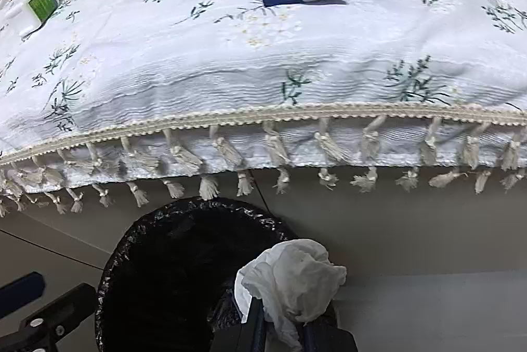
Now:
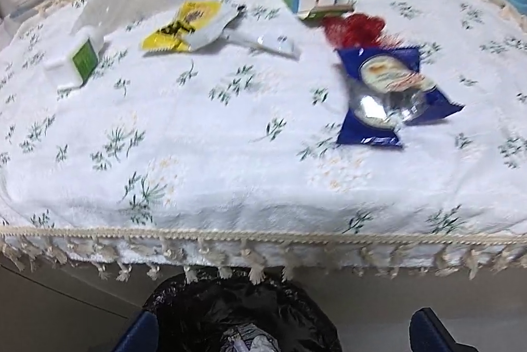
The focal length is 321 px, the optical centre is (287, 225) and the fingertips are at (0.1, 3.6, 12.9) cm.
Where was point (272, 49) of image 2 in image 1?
out of view
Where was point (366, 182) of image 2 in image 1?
[294, 34]
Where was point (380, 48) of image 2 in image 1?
out of view
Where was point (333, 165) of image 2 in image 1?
[253, 22]
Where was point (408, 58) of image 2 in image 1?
out of view
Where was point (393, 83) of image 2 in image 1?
out of view
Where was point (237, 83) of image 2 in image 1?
out of view
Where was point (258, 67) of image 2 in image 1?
out of view
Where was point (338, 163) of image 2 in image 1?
[259, 19]
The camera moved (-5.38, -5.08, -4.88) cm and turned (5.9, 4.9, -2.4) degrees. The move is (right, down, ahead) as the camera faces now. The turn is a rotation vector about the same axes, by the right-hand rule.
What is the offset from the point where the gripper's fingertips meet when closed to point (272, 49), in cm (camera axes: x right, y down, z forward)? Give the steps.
Match in image 1: out of view, so can't triangulate
Depth by eye: about 24.4 cm
Right of the camera: about -1.2 cm
Down from the camera: about -14.9 cm
From the fingertips = (right, down, depth) - fingertips = (-1.2, -14.9, 24.4) - (0.1, 3.6, 12.9) = (-1.3, -18.5, 11.5) cm
Between the fingers? no
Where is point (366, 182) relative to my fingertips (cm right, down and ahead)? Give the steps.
Match in image 1: (294, 34)
Lens distortion: too large to triangulate
Depth by eye: about 19.2 cm
Right of the camera: about 4.9 cm
Down from the camera: about -2.6 cm
From the fingertips = (right, down, depth) - fingertips = (4.9, -2.6, 19.2) - (0.1, 3.6, 12.9) = (4.8, -6.2, 6.3) cm
Between the fingers? no
